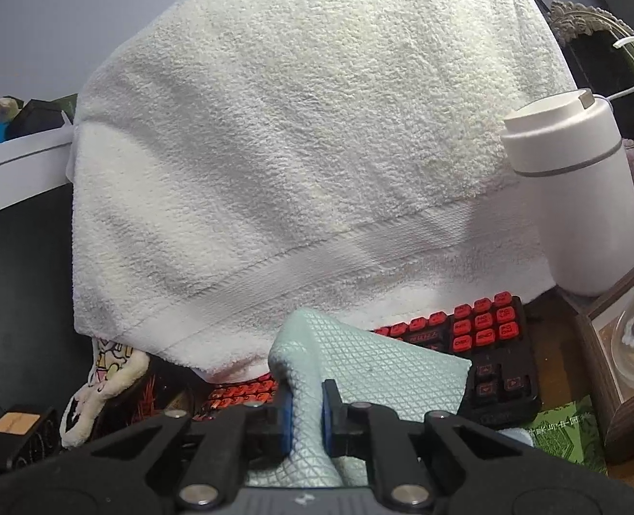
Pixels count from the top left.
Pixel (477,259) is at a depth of 32 centimetres.
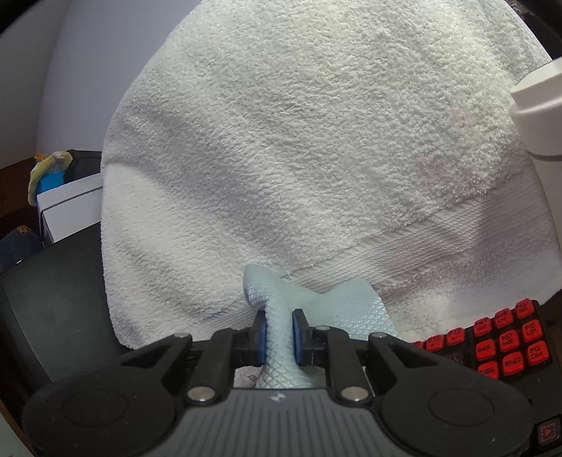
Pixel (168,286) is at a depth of 28 centimetres.
